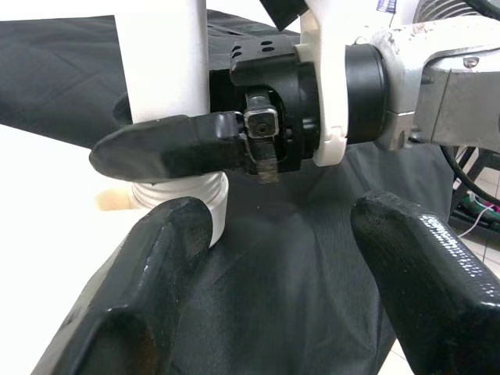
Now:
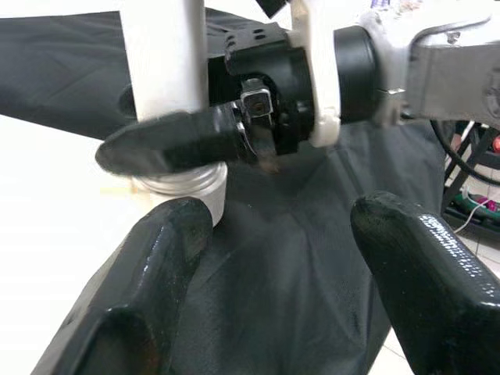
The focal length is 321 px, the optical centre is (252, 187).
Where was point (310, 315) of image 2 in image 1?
[320, 317]
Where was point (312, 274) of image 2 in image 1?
[321, 276]
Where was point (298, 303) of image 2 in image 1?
[307, 305]
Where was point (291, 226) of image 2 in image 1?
[299, 227]
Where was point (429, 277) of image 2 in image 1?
on the gripper
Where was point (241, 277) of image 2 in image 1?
[250, 278]
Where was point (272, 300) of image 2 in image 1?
[281, 301]
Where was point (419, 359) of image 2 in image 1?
on the gripper
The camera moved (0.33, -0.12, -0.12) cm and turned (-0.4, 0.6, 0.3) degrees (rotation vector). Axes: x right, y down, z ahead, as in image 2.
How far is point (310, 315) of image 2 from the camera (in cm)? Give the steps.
Match in image 1: (320, 317)
Lens distortion: small
Corrected for the turn = (320, 317) rotated by (0.4, -0.6, -0.3) degrees = (317, 314)
Disparity in x = 317 - 310 = 7 px, too small to triangulate
Depth ~ 17.4 cm
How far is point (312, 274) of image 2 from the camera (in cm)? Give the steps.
Match in image 1: (321, 276)
Lens distortion: small
Corrected for the turn = (321, 276) rotated by (0.4, -0.6, -0.3) degrees = (318, 273)
Disparity in x = 318 - 312 = 6 px, too small to triangulate
Depth ~ 19.3 cm
